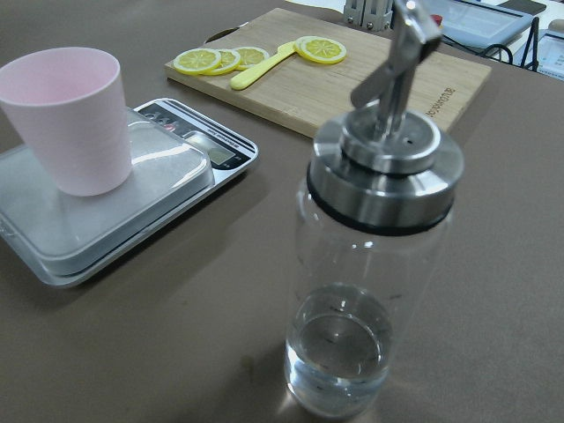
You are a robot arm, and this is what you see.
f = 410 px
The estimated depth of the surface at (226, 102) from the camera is 0.462 m.
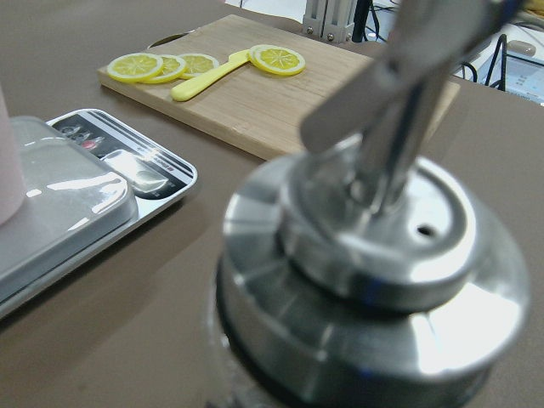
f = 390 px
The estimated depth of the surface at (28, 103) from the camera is 0.389 m.
